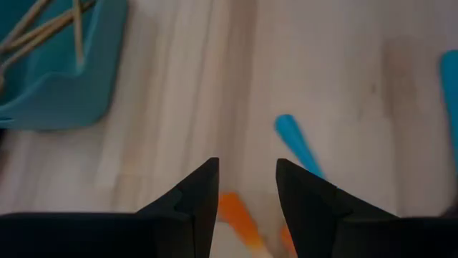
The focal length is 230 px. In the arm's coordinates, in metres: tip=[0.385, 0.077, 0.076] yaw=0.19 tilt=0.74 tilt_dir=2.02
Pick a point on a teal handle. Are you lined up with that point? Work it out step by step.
Teal handle: at (287, 126)
Spot straight below the gripper: (266, 190)
Error right in the picture ≈ 0.020 m
Error up in the picture ≈ 0.050 m
Picture right, in the arm's axes = (cos(yaw), sin(yaw)) = (cos(0.19), sin(0.19)) = (0.982, 0.189)
Picture up, in the arm's axes = (-sin(yaw), cos(yaw)) = (-0.189, 0.982)
Move = error right × picture right + error up × picture up = 0.020 × (0.982, 0.189) + 0.050 × (-0.189, 0.982) = (0.010, 0.053) m
Goal = tip + move = (0.385, 0.077) + (0.010, 0.053) = (0.395, 0.130) m
Length of the move = √(0.010² + 0.053²) = 0.054 m
Lined up (within 0.02 m)? 0.054 ≥ 0.02, so no
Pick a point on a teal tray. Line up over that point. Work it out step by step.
Teal tray: at (56, 94)
Spot straight below the gripper: (266, 190)
Error right in the picture ≈ -0.155 m
Error up in the picture ≈ 0.071 m
Picture right, in the arm's axes = (cos(yaw), sin(yaw)) = (cos(0.19), sin(0.19)) = (0.982, 0.189)
Picture up, in the arm's axes = (-sin(yaw), cos(yaw)) = (-0.189, 0.982)
Move = error right × picture right + error up × picture up = -0.155 × (0.982, 0.189) + 0.071 × (-0.189, 0.982) = (-0.166, 0.040) m
Goal = tip + move = (0.385, 0.077) + (-0.166, 0.040) = (0.219, 0.117) m
Length of the move = √((-0.166)² + 0.040²) = 0.171 m
Lined up before the move (within 0.02 m)? 0.171 ≥ 0.02, so no
